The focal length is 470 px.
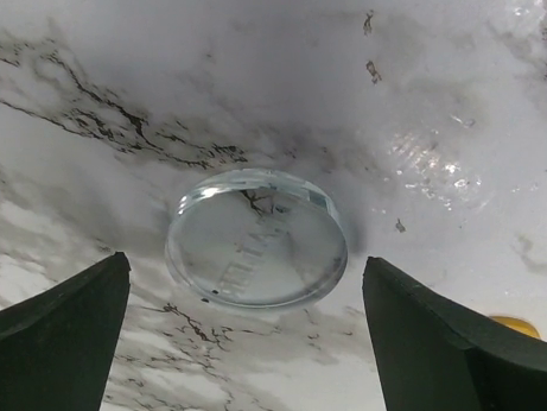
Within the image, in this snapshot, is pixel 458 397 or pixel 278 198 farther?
pixel 278 198

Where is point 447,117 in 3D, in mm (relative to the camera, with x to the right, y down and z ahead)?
(46, -23, 124)

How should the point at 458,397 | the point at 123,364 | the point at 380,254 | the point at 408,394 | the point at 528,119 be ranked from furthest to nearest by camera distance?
the point at 123,364 → the point at 380,254 → the point at 528,119 → the point at 408,394 → the point at 458,397

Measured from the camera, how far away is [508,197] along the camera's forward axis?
142 millimetres

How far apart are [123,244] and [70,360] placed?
0.183ft

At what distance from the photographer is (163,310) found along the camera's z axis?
17.7 centimetres

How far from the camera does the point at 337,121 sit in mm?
125

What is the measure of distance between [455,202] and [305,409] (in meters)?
0.136

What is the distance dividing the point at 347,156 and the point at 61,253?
0.102 metres

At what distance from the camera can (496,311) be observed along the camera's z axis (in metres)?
0.177

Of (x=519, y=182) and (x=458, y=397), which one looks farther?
(x=519, y=182)

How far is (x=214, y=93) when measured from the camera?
120 millimetres

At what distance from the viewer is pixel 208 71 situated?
0.116m

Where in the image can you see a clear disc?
[256,238]

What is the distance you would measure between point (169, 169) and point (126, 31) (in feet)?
0.131

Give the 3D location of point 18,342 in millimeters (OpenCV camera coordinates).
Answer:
(-46, 25, 82)

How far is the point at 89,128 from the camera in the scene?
12.6 cm

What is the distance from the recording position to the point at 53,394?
0.095 metres
